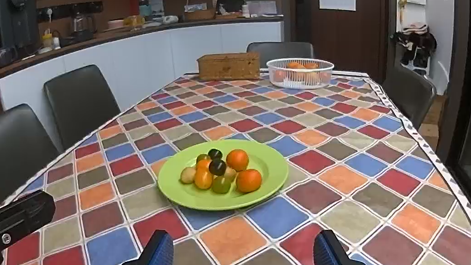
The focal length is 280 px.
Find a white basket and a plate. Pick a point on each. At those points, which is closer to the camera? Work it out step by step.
White basket: pixel (300, 72), depth ≈ 94.7 cm
Plate: pixel (271, 184), depth ≈ 43.3 cm
Compare the depths: 43.3 < 94.7
Closer to the camera: plate
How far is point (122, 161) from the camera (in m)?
0.565
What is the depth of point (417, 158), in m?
0.506
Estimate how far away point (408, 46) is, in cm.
174.4
